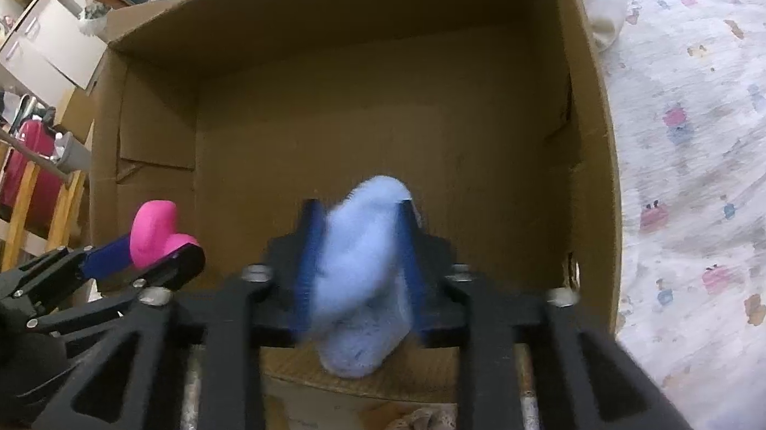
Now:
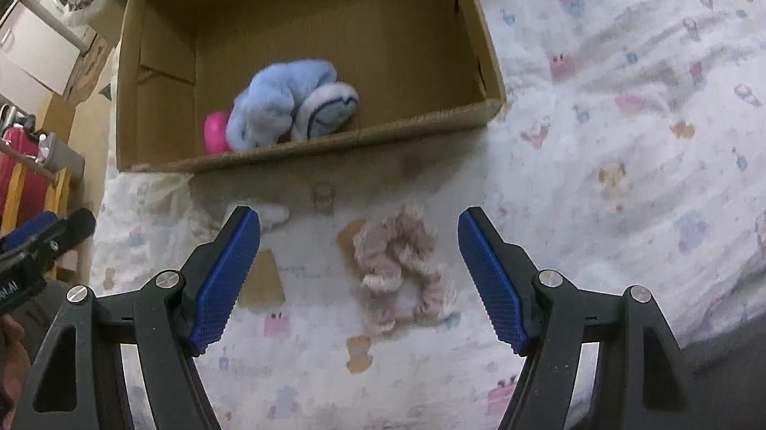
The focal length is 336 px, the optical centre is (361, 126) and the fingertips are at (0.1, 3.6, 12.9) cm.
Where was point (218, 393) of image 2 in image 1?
out of view
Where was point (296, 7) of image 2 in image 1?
[330, 92]
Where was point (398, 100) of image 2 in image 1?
[471, 262]
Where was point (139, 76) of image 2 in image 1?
[119, 172]
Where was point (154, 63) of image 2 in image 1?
[138, 153]
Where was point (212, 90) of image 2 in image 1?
[216, 183]
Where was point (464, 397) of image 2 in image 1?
out of view
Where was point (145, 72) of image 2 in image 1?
[127, 166]
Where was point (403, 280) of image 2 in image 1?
out of view
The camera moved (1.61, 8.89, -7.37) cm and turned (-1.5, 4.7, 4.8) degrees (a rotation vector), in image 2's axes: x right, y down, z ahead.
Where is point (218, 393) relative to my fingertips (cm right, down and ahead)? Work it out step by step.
Same point in image 1: out of view, so can't triangulate
Depth by eye ≈ 17.4 cm
Right of the camera ≈ -10.7 cm
Down from the camera ≈ 20.0 cm
Offset = (right, down, depth) - fingertips = (-10.7, 20.0, 17.4) - (0.1, 3.6, 12.9) = (-10.8, 16.4, 4.5) cm
Between the fingers? no
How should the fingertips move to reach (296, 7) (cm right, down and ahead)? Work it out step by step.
Same point in image 1: (330, 92)
Lens distortion: too large to triangulate
Depth by eye ≈ 30.3 cm
Right of the camera ≈ -6.2 cm
Down from the camera ≈ -11.4 cm
Offset = (right, down, depth) - fingertips = (-6.2, -11.4, 30.3) - (0.1, 3.6, 12.9) = (-6.3, -15.0, 17.4) cm
Between the fingers? no
